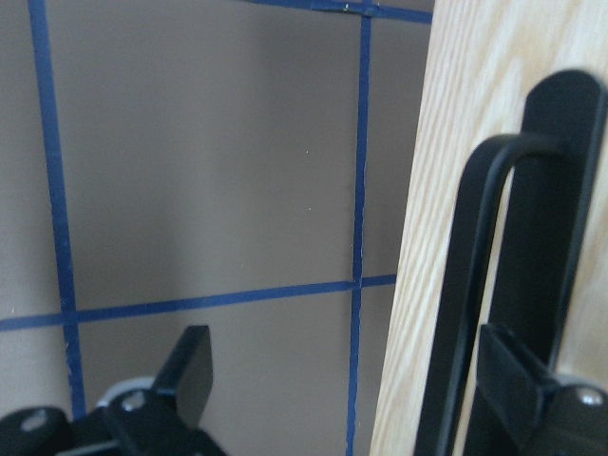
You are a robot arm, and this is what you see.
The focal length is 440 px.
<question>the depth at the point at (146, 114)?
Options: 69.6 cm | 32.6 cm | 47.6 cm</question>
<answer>32.6 cm</answer>
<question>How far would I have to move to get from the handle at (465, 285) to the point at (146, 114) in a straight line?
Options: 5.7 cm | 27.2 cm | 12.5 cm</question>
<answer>27.2 cm</answer>
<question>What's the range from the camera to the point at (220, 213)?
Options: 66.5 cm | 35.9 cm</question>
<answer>35.9 cm</answer>
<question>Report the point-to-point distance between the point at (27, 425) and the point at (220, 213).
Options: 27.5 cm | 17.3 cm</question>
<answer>27.5 cm</answer>
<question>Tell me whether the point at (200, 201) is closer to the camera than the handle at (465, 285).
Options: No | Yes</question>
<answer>No</answer>
